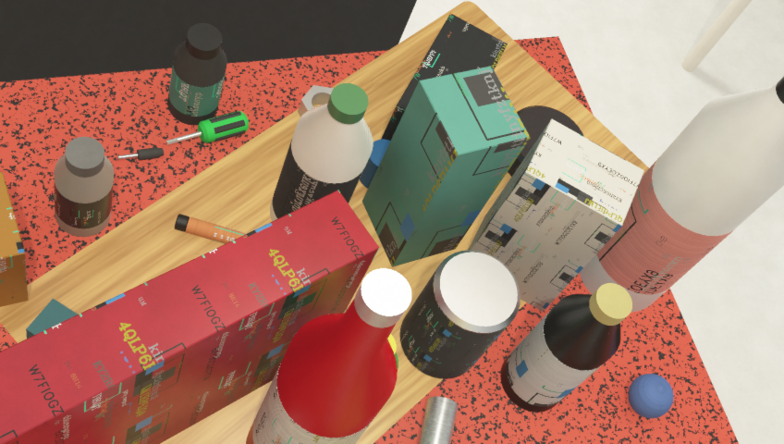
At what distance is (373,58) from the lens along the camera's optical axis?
1085 mm

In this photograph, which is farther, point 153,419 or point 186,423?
point 186,423

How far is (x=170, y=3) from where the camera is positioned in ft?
4.53

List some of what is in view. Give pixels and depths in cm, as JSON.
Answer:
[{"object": "can", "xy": [459, 314], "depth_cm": 83.8}, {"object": "plug", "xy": [144, 154], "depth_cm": 95.0}]

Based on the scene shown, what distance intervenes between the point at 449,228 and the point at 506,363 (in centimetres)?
12.9

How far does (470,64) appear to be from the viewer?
3.305 ft

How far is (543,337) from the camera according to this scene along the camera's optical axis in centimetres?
86.0

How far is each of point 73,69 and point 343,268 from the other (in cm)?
84.4

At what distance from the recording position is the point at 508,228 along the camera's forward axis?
915mm

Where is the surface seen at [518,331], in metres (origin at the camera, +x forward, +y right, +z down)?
(0.973, 0.116, 0.100)

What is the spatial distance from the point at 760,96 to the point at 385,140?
341 mm

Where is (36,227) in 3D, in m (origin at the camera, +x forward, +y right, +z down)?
(0.899, -0.301, 0.004)

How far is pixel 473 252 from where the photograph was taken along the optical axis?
870mm

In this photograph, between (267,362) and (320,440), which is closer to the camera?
(320,440)

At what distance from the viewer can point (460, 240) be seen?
0.98 m

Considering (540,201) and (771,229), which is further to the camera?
(771,229)

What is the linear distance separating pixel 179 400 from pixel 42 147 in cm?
30.1

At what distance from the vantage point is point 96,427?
27.57 inches
